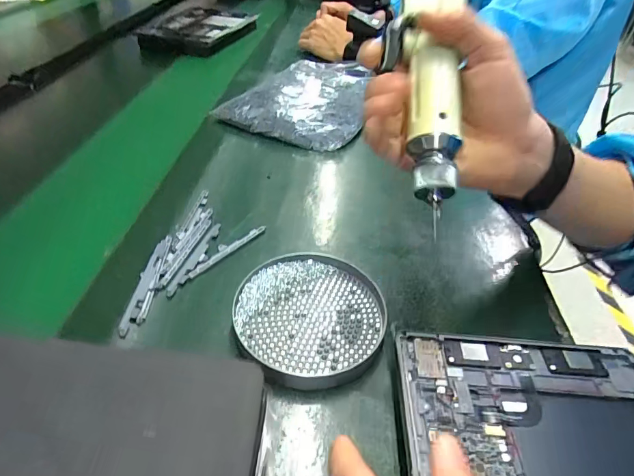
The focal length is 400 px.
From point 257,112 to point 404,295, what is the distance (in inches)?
12.45

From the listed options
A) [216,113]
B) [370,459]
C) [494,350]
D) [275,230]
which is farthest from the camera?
[216,113]

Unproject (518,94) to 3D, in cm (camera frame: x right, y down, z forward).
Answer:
(13.1, -9.4, 26.0)

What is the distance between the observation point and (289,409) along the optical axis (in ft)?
0.86

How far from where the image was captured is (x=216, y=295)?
32.5cm

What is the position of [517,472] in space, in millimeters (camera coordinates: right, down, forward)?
(109, 128, 216)

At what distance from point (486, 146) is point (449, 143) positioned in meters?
0.04

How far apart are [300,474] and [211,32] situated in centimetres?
76.5

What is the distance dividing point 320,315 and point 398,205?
176 mm

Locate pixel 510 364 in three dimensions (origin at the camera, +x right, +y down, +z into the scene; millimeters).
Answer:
(130, 85, 267)

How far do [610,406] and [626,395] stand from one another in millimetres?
16

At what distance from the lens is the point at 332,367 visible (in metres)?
0.28

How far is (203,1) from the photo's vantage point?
3.619ft

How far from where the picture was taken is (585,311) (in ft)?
3.87

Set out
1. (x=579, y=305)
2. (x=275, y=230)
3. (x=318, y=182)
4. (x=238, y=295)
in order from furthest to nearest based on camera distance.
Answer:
(x=579, y=305) → (x=318, y=182) → (x=275, y=230) → (x=238, y=295)

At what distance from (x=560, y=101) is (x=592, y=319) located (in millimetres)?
748

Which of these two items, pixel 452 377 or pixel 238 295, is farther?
pixel 238 295

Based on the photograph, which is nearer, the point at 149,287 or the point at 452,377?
the point at 452,377

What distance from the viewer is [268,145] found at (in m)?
0.52

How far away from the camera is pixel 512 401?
250 mm

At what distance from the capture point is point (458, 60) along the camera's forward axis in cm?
26.0

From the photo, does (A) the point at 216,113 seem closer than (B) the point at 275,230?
No

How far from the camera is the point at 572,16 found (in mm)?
597
